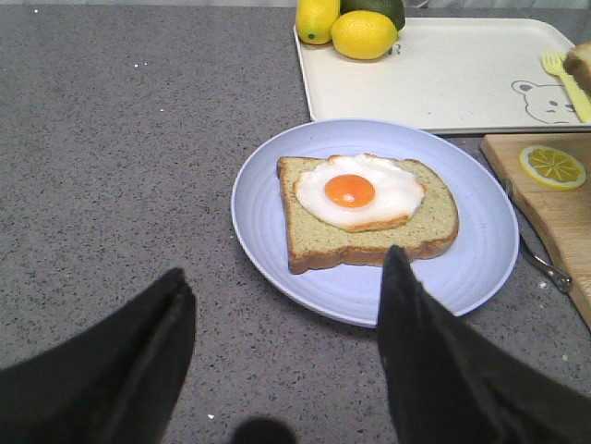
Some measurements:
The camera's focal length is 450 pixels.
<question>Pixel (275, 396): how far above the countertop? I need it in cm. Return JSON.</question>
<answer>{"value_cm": 0.0}</answer>
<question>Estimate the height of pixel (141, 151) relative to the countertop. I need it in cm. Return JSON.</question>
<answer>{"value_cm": 0.0}</answer>
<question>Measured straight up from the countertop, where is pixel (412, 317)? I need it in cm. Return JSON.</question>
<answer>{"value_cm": 19.8}</answer>
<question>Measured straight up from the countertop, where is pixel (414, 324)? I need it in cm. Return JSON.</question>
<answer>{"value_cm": 19.8}</answer>
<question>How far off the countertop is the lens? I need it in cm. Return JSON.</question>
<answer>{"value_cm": 28.3}</answer>
